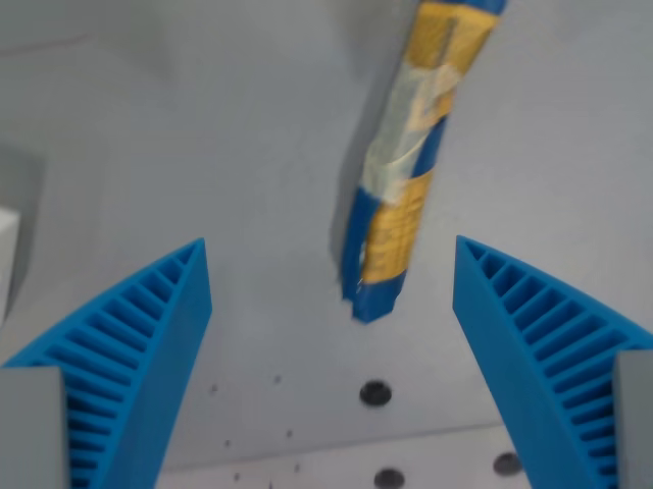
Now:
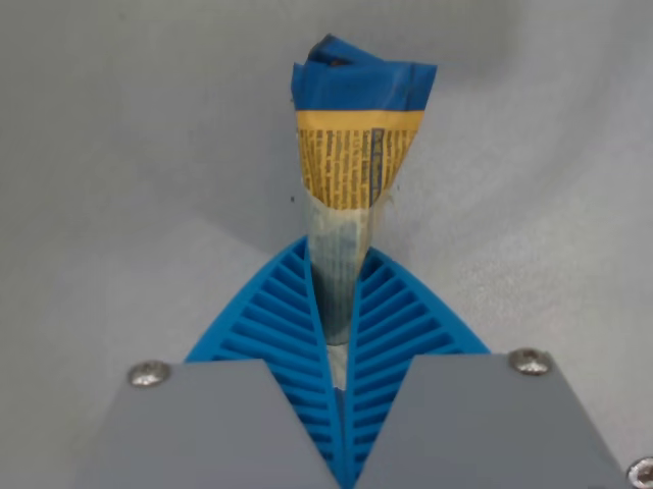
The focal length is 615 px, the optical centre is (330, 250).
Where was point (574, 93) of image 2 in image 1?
[617, 28]
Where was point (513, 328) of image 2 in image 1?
[542, 206]
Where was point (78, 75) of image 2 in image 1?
out of view
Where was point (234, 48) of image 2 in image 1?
out of view
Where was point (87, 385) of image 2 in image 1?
[215, 211]
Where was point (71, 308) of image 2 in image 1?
[217, 146]
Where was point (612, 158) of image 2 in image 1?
[635, 81]
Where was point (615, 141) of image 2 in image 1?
[639, 68]
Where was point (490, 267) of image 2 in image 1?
[534, 155]
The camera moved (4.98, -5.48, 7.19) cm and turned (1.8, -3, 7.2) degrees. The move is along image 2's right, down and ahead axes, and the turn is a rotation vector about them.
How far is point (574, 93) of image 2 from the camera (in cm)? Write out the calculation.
Match in image 1: (617, 28)
Lens distortion: small
With the camera's turn undone = (617, 28) rotated by (-1.8, 3, -7.2) degrees = (624, 8)
Parallax in y = 8 − 93 = -85 px
Pixels from centre = 8 − 250 = -242 px
Depth = (focal length × move down − pixels from centre × move ahead) ÷ parallax = (615 × (-5.48) − (-242) × 7.19) ÷ (-85) = (-3370.2 − (-1739.98)) ÷ (-85) = -1630.22 ÷ (-85) = 19.2 cm
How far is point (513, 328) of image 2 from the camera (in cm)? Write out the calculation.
Match in image 1: (542, 206)
Lens distortion: small
With the camera's turn undone = (542, 206) rotated by (-1.8, 3, -7.2) degrees = (572, 196)
Parallax in y = 196 − 328 = -132 px
Pixels from centre = 196 − 250 = -54 px
Depth = (focal length × move down − pixels from centre × move ahead) ÷ parallax = (615 × (-5.48) − (-54) × 7.19) ÷ (-132) = (-3370.2 − (-388.26)) ÷ (-132) = -2981.94 ÷ (-132) = 22.6 cm
